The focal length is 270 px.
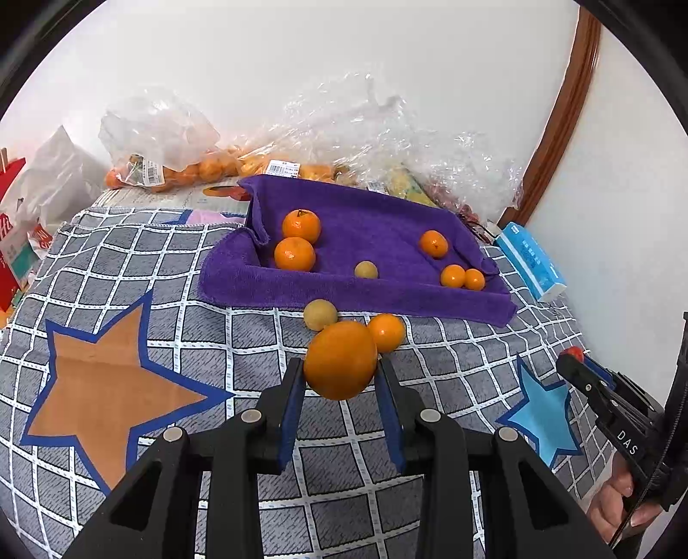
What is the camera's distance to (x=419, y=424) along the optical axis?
0.07m

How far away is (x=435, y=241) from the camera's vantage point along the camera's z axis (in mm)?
341

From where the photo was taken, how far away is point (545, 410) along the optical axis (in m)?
0.22

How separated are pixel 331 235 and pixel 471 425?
26.6 centimetres

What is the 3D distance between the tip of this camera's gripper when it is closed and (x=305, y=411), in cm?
6.4

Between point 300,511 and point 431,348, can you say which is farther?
point 431,348

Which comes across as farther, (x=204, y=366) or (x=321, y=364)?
(x=204, y=366)

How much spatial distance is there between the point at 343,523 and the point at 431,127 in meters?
0.63

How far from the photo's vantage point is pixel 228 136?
388 millimetres

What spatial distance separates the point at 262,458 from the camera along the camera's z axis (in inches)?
2.44

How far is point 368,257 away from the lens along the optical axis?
31.5 cm

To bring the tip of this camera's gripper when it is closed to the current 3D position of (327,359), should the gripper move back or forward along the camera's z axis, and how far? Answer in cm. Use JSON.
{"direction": "back", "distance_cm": 2.7}

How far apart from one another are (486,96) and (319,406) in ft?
2.19

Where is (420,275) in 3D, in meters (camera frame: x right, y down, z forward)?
(0.103, -0.029, 0.322)

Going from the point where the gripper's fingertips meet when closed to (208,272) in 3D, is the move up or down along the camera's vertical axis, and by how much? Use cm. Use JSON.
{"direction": "up", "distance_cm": 5.7}

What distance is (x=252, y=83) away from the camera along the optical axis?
0.33 meters

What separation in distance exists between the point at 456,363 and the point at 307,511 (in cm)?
19.4

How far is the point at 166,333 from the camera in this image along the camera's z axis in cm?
17.4

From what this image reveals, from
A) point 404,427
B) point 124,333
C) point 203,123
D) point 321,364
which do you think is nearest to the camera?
point 404,427

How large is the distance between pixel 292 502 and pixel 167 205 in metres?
0.36

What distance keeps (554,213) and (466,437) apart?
2.496 ft

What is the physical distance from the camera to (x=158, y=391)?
0.15m

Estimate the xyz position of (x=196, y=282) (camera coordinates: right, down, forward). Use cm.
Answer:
(-12.8, -1.5, 21.3)

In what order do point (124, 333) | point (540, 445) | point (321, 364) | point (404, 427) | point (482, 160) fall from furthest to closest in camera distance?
point (482, 160), point (540, 445), point (124, 333), point (321, 364), point (404, 427)

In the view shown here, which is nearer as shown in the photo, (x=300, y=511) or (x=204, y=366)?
(x=300, y=511)

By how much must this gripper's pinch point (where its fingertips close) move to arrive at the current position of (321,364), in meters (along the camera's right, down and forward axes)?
(-0.007, -0.008, -0.027)

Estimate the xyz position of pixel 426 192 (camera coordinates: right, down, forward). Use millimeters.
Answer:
(159, -193, 435)
